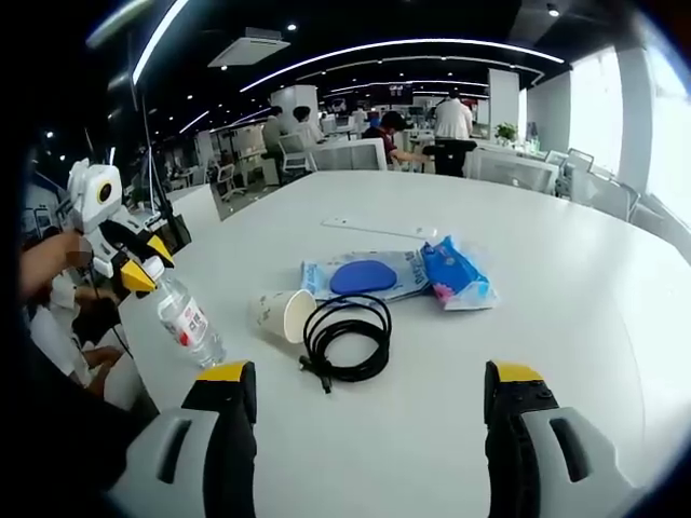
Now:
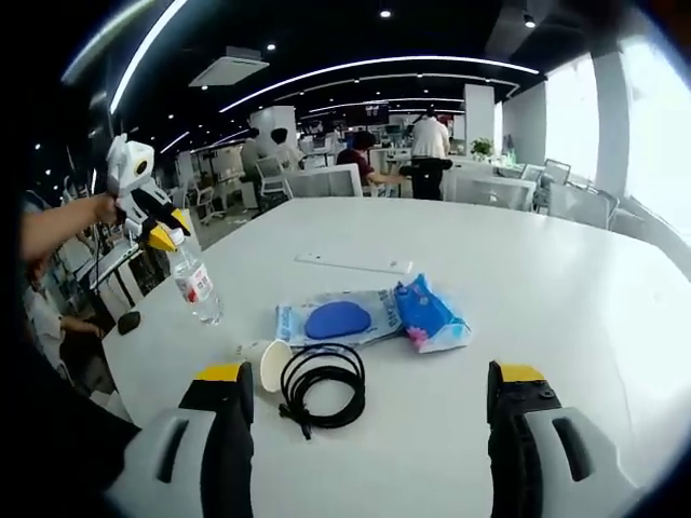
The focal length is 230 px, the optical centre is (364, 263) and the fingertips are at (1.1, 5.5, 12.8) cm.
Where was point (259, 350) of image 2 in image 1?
[283, 299]
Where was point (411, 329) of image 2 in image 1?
[438, 286]
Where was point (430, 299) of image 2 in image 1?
[456, 259]
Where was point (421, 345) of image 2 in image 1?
[447, 302]
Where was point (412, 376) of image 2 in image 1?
[438, 332]
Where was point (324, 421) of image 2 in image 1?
[345, 374]
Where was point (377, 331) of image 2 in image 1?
[403, 288]
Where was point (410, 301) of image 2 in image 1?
[437, 261]
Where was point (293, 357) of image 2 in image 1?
[317, 309]
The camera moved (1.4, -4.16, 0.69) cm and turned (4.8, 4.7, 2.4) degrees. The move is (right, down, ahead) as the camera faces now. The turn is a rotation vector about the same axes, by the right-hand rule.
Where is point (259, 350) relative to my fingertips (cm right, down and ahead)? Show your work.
Match in image 1: (283, 299)
Lens distortion: too large to triangulate
Depth ~ 27.6 cm
Right of the camera ~ -14.5 cm
Down from the camera ~ 11.9 cm
From the fingertips = (right, down, depth) - fingertips = (-14.5, 11.9, 27.6) - (1.1, 5.5, 12.8) = (-15.6, 6.4, 14.8) cm
Would closing now pinch that exact spot? no
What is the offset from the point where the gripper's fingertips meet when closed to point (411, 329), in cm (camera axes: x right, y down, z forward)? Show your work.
Match in image 1: (438, 286)
Lens distortion: too large to triangulate
Depth ~ 33.2 cm
Right of the camera ~ 7.2 cm
Down from the camera ~ 9.9 cm
From the fingertips = (right, down, depth) - fingertips = (7.2, 9.9, 33.2) - (1.1, 5.5, 12.8) = (6.1, 4.4, 20.4) cm
Would closing now pinch that exact spot? no
